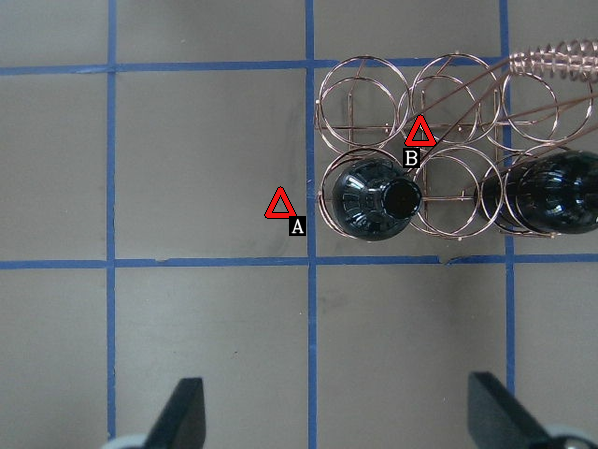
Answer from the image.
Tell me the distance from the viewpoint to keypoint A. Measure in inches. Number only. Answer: 20.6
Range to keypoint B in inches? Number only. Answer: 20.5
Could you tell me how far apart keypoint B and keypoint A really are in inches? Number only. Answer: 7.5
